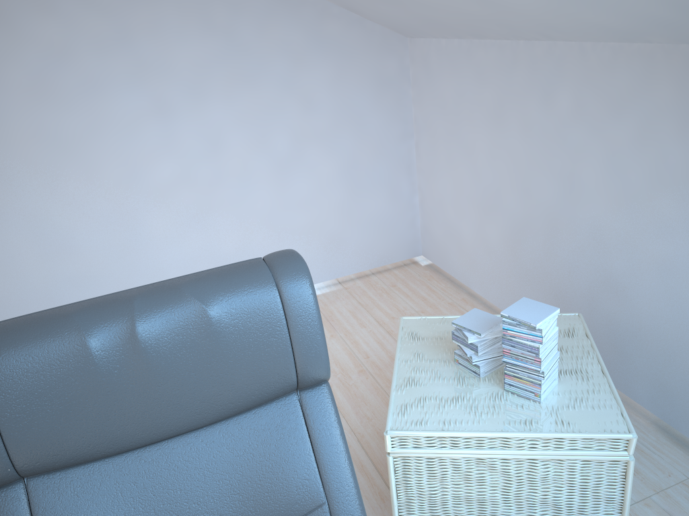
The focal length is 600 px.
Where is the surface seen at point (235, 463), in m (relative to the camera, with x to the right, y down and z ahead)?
(-0.23, 0.43, 1.25)

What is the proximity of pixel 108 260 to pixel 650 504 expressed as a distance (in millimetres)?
2918

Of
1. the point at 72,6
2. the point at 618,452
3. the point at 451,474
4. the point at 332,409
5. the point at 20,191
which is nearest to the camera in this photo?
the point at 332,409

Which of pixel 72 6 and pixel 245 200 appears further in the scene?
pixel 245 200

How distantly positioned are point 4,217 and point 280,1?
6.23ft

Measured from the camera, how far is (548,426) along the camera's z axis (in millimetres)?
1808

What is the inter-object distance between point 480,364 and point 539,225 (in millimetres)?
1095

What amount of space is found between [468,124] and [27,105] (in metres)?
2.31

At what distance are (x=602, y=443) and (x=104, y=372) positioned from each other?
4.65 feet

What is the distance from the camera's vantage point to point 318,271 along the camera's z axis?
3.97m

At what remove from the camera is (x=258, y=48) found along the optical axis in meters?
3.36

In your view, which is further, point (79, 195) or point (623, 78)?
point (79, 195)

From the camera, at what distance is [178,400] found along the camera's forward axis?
122 centimetres

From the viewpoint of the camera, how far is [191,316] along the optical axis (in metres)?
1.21

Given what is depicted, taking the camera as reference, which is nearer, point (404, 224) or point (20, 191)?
point (20, 191)

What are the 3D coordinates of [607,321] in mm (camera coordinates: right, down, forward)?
(1149, 277, 2603)

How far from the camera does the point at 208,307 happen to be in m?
1.21

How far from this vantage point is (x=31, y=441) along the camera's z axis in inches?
44.1

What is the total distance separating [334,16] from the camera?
11.3 feet

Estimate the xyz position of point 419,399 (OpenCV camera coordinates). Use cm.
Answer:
(25, 47, 200)

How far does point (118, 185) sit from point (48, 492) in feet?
7.99

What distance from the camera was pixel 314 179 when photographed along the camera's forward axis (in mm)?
3746

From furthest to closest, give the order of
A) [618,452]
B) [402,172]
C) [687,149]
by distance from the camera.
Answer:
[402,172]
[687,149]
[618,452]
